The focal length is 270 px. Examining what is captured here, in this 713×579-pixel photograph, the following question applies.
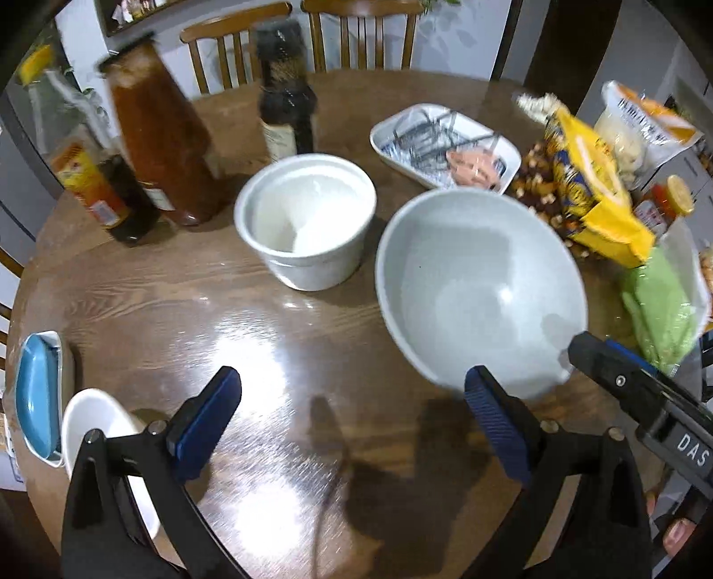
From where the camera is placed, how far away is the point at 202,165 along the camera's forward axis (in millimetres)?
181

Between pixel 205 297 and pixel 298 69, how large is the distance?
7.32 inches

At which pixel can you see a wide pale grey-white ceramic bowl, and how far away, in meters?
[481, 290], 0.196 meters

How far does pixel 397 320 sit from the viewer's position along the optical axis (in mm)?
141

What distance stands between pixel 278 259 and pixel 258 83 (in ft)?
1.47

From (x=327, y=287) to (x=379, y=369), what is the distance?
68mm

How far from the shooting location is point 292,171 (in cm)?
17.7

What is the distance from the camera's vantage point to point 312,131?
18.6 centimetres

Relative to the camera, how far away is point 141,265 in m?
0.21

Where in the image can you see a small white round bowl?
(92,417)

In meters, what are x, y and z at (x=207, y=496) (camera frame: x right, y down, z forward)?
(-0.108, 0.148, 0.132)

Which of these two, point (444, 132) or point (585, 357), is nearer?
point (585, 357)

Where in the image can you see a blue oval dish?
[39, 397]

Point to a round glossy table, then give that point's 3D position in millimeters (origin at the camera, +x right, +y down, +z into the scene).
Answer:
[186,303], at (-142, 10, 194)

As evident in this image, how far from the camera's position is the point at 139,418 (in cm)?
15.1

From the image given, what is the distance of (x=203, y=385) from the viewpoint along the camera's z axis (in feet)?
0.55

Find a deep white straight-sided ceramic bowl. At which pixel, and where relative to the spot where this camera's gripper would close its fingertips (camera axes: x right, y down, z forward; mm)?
[308,219], offset (-39, -91, 76)

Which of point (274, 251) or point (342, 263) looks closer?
point (274, 251)

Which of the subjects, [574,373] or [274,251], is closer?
[274,251]

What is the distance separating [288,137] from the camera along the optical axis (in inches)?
7.05

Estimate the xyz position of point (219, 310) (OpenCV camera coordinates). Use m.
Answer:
(-0.107, 0.014, 0.193)

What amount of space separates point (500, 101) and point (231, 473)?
635mm
